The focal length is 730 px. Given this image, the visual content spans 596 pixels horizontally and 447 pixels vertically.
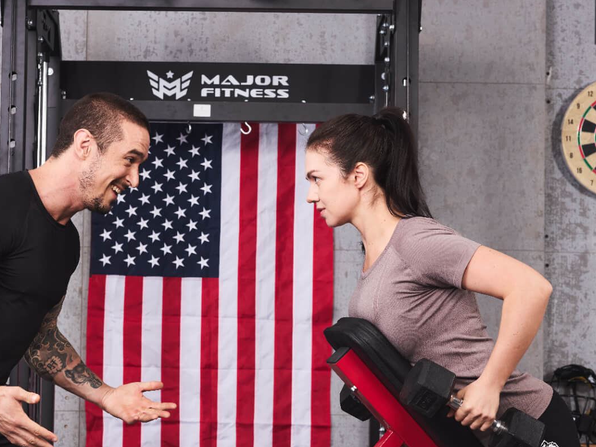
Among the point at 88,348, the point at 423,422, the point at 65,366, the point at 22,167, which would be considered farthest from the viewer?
the point at 88,348

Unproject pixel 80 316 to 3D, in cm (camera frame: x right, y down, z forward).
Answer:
(-103, 44, 337)

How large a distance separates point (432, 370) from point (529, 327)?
227 mm

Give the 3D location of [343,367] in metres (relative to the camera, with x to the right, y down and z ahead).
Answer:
(0.10, 0.33, 1.66)

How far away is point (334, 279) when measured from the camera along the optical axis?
3489mm

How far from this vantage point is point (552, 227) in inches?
143

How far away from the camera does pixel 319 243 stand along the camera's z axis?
3.47 meters

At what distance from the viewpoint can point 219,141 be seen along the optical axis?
11.3 ft

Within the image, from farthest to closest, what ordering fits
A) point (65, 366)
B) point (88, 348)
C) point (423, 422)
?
point (88, 348) > point (65, 366) > point (423, 422)

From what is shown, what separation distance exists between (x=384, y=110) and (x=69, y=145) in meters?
0.84

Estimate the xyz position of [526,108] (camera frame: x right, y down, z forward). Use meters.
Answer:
(1.06, -0.53, 3.57)

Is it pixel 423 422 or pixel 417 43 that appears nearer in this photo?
pixel 423 422

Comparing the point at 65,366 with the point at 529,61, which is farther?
the point at 529,61

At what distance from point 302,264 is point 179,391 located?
0.82 m

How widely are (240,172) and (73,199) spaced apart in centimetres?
156

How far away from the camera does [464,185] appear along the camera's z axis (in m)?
3.50

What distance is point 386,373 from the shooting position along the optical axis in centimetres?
165

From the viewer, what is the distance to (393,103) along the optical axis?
2.80m

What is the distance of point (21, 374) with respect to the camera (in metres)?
2.52

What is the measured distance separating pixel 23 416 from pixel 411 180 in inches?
42.4

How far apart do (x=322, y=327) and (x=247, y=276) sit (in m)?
0.42

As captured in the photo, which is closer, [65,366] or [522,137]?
[65,366]

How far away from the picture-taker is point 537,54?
358 cm
